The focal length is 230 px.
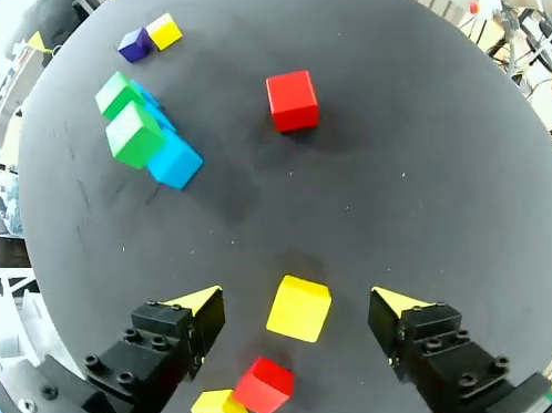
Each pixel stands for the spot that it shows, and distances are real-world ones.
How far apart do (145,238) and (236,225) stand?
8.4cm

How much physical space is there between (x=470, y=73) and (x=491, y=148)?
0.090 m

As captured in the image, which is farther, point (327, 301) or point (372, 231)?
point (372, 231)

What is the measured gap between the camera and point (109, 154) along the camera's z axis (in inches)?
7.68

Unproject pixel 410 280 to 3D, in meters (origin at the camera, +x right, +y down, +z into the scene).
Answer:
(0.094, 0.053, 0.139)

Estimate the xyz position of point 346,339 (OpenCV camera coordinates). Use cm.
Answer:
(4.8, 9.5, 14.1)

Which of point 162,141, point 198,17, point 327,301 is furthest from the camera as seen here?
point 198,17

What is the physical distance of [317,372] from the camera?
140 mm

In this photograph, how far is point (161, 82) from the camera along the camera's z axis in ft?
0.645

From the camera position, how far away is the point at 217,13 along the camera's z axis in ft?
0.667

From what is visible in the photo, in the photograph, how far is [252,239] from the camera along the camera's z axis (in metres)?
0.161

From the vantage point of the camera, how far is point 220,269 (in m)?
0.161

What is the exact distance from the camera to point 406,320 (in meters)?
0.067

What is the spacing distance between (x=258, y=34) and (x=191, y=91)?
3.49 inches

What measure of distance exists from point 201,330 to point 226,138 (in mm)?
137

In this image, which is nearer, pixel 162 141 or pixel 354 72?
pixel 162 141

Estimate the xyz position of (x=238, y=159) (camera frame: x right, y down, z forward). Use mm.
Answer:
(-28, -34, 170)

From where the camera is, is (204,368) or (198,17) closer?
(204,368)

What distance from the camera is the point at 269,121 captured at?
171mm

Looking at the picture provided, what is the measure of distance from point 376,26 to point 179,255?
0.939ft

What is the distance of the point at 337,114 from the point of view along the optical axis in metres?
0.164

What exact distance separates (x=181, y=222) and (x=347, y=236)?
0.123 meters

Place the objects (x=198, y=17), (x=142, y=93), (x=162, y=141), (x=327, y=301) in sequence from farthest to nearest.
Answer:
(x=198, y=17), (x=142, y=93), (x=162, y=141), (x=327, y=301)
